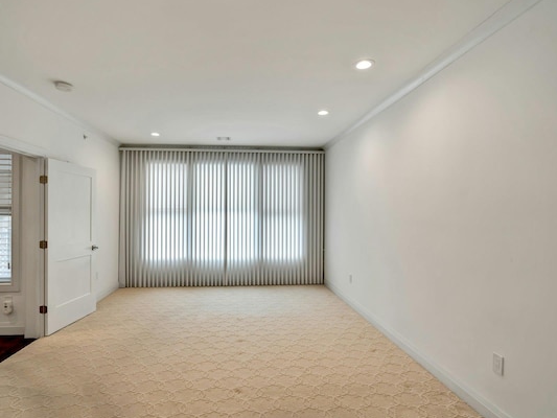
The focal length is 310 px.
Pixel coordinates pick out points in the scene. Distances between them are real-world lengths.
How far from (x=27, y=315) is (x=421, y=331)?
14.3 ft

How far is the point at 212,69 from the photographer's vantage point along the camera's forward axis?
2793mm

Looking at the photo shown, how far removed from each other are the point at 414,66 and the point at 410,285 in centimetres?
209

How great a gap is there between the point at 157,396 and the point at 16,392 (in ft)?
3.79

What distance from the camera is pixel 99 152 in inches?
195

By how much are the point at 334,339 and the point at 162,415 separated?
2.04 m

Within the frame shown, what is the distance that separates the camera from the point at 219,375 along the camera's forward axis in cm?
276

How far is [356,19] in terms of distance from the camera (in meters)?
2.12

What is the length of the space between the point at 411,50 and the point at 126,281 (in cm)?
577

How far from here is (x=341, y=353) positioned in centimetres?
324

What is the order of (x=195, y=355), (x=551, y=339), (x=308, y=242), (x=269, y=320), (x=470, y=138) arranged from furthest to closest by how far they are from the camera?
(x=308, y=242)
(x=269, y=320)
(x=195, y=355)
(x=470, y=138)
(x=551, y=339)

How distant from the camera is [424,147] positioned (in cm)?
299

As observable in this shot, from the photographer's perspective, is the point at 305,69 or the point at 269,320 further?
the point at 269,320

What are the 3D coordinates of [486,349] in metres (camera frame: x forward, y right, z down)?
(2.27, 1.48, 1.00)

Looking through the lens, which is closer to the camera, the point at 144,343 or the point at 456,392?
the point at 456,392

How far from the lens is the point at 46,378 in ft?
8.66

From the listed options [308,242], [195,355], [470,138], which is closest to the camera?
[470,138]

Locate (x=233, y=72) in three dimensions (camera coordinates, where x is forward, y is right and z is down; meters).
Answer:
(2.86, -0.42, -1.26)

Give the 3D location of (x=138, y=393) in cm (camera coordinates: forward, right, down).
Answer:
(247, -113, 149)

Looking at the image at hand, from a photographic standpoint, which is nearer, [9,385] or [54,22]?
[54,22]

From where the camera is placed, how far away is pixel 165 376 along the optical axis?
107 inches

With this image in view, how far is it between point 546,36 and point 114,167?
19.1ft

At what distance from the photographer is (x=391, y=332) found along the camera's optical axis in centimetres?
358
